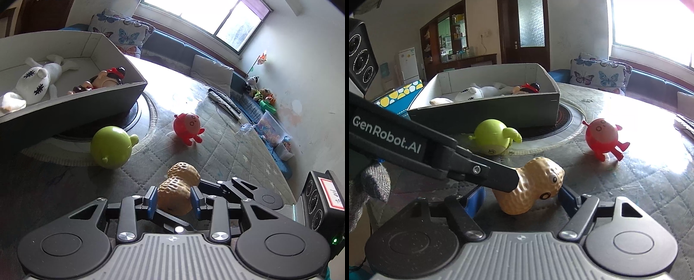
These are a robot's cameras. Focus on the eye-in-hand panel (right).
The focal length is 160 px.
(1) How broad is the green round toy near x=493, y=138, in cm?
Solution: 5.0 cm
